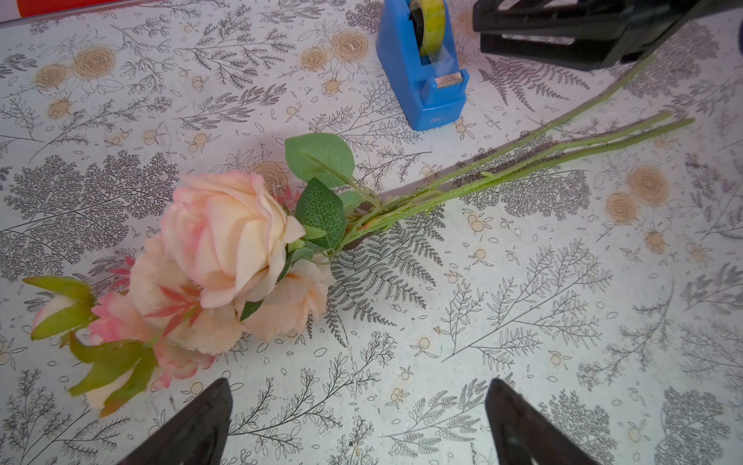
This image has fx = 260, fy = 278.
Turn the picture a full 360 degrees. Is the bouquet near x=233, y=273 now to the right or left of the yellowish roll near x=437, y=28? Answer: left
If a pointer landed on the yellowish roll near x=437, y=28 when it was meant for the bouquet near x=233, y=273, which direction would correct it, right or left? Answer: left
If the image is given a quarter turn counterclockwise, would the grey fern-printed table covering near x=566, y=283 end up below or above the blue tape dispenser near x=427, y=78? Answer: above
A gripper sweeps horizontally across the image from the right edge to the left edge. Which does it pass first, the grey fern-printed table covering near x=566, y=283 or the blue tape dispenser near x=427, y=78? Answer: the grey fern-printed table covering
